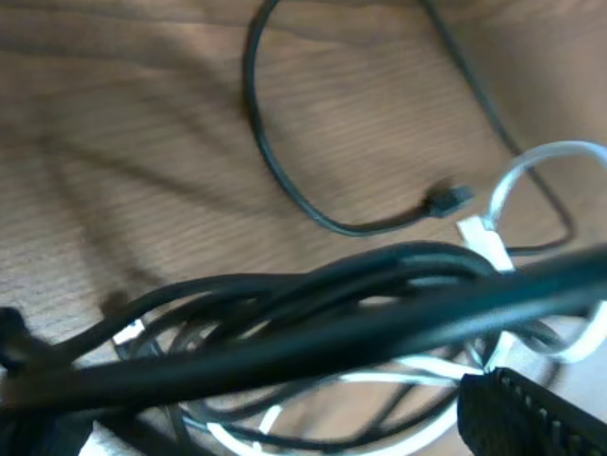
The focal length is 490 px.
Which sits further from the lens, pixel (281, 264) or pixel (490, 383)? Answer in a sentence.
The more distant is pixel (281, 264).
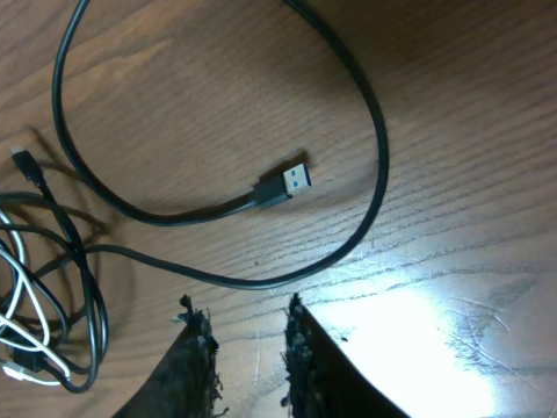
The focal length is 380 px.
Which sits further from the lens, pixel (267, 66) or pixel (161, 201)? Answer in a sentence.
The more distant is pixel (161, 201).
